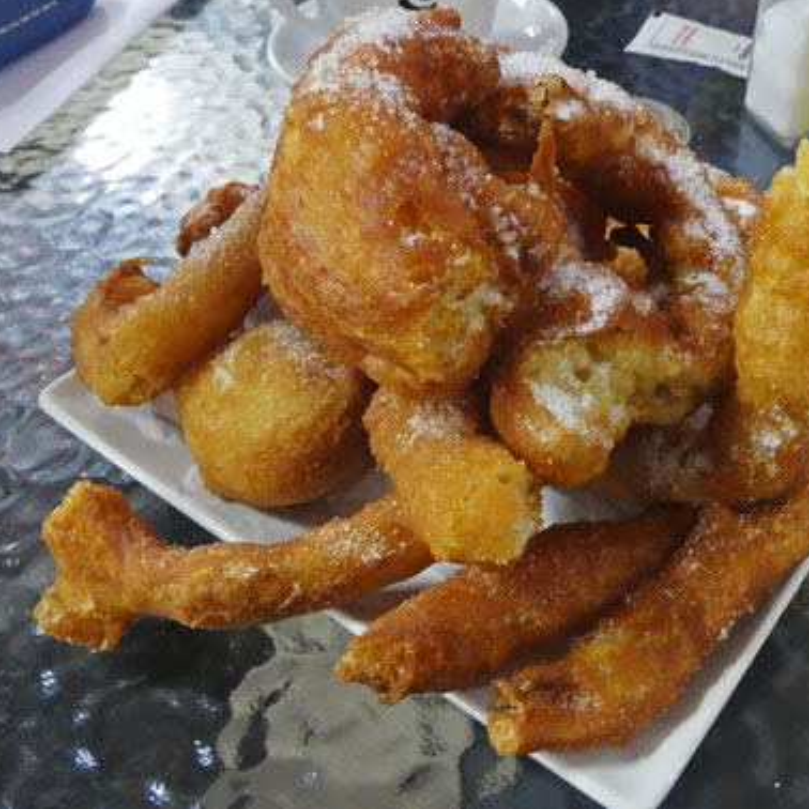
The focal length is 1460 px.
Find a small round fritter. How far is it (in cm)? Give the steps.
Location: (275, 418)
Opposite edges: (180, 382), (371, 459)
Size in the image = sqrt((371 - 180)**2 + (459 - 382)**2) = 206 px
True size ~ 6.0 cm
Distance = focal length * true size / size in the image = 1460 * 6.0 / 206 = 42.5 cm
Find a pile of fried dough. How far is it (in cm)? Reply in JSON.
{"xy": [493, 382], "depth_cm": 39.3}
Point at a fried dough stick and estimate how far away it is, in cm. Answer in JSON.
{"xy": [700, 572], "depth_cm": 39.5}
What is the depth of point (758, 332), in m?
0.405
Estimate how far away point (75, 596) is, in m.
0.414
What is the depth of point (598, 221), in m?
0.456
